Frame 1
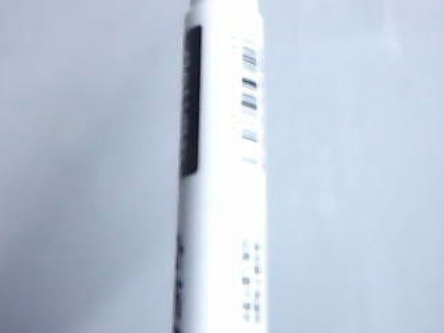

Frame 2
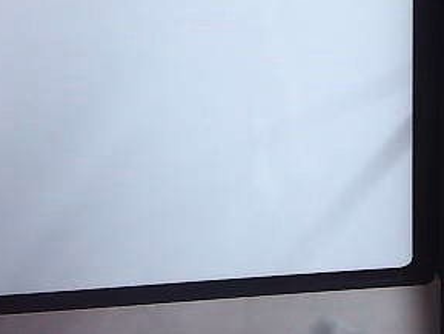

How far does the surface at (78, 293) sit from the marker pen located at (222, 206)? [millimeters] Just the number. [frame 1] 444
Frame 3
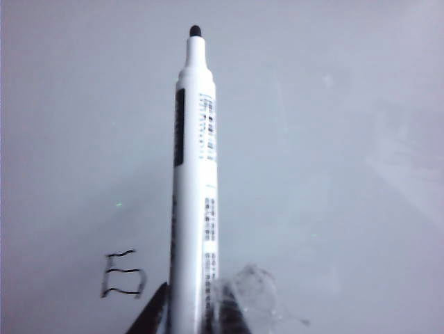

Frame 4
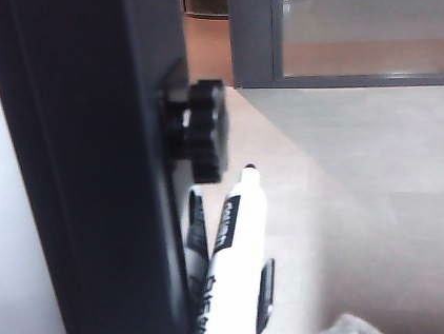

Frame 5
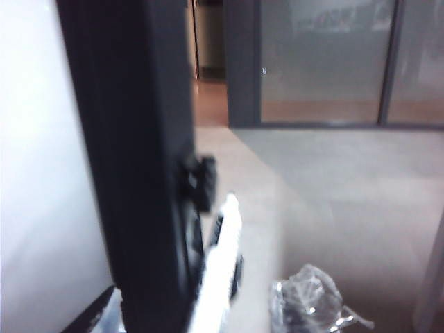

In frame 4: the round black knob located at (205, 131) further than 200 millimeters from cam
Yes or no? no
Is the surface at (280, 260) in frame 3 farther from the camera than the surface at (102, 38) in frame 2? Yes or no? no
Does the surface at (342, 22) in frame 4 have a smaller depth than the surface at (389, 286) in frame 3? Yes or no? no
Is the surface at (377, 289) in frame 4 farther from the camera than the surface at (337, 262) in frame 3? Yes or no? yes
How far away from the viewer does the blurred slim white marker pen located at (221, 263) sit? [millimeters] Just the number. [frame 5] 140
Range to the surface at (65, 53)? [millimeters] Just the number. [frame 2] 434
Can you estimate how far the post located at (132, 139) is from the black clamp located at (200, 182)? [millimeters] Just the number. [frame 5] 29
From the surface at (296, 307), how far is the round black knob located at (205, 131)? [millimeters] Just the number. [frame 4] 1260
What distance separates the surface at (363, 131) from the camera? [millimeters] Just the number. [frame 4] 2247
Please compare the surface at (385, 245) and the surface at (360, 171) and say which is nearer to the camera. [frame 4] surface at (385, 245)
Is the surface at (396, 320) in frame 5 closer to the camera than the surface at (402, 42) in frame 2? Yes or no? no
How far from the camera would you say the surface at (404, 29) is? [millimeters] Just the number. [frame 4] 2650
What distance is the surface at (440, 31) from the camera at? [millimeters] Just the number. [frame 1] 354
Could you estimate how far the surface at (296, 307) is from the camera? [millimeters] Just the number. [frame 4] 1280
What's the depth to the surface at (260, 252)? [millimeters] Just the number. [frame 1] 104
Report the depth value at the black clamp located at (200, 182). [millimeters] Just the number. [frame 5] 114
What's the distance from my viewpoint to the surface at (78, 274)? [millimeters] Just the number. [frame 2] 519
